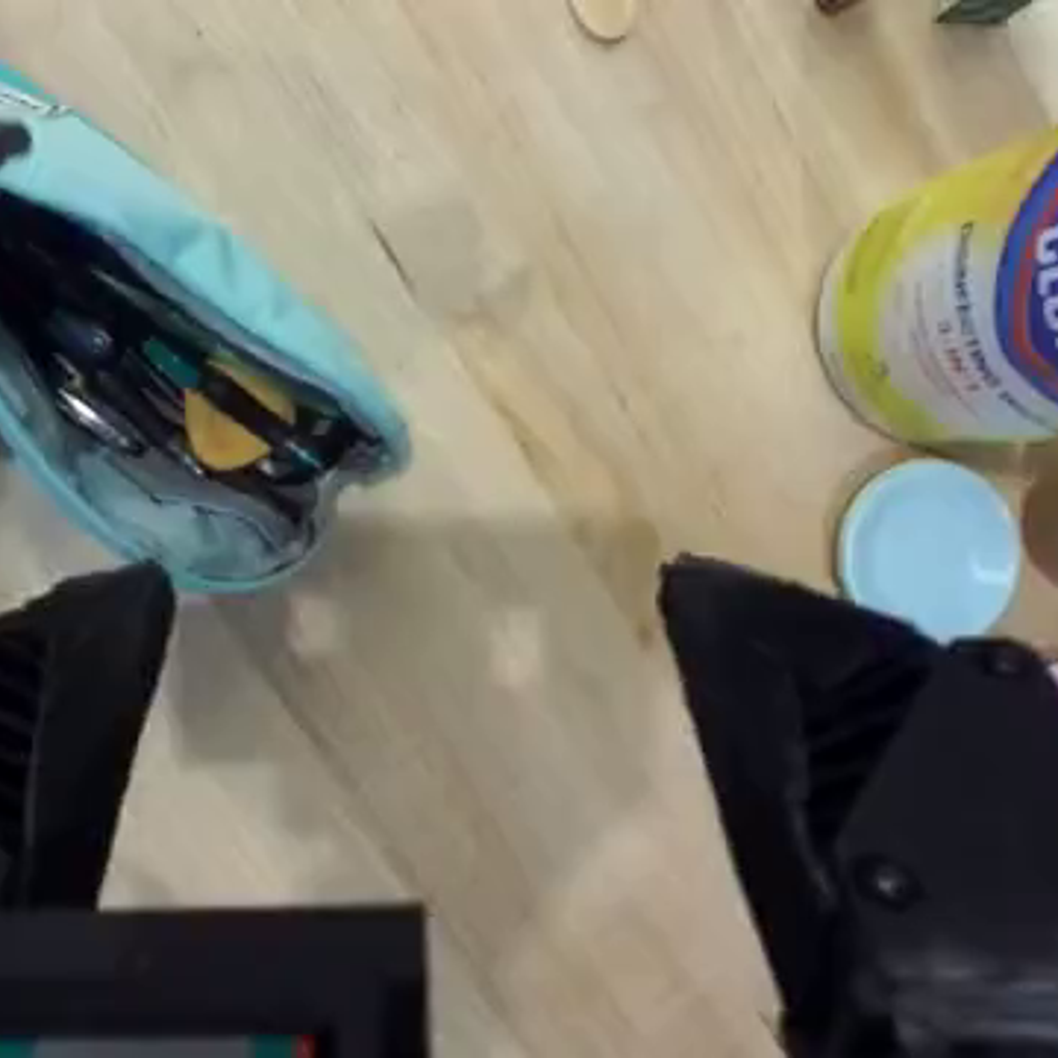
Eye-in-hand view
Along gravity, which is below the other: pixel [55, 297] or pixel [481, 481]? Pixel [481, 481] is lower.
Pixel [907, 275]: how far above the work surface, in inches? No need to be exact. Its height is 3in.
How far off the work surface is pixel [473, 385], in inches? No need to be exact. Its height is 0in.
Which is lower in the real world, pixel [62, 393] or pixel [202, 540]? Pixel [62, 393] is lower.
